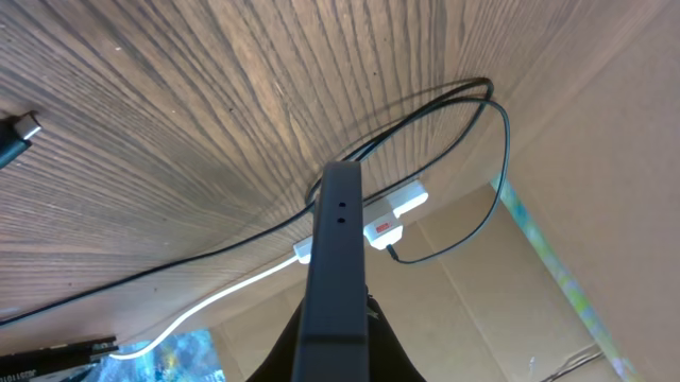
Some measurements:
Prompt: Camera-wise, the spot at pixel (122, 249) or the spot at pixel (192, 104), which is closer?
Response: Looking at the spot at pixel (122, 249) and the spot at pixel (192, 104), what sits nearer the lens is the spot at pixel (192, 104).

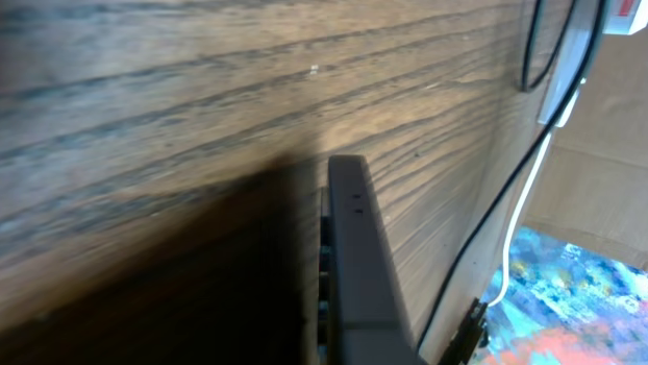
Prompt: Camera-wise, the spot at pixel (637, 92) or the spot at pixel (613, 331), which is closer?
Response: Looking at the spot at pixel (637, 92) and the spot at pixel (613, 331), what sits nearer the lens is the spot at pixel (637, 92).

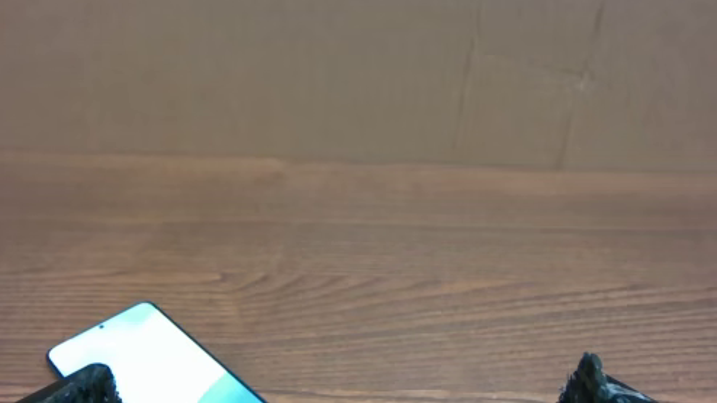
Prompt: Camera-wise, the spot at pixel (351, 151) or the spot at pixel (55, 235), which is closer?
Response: Looking at the spot at pixel (351, 151) and the spot at pixel (55, 235), what sits nearer the lens is the spot at pixel (55, 235).

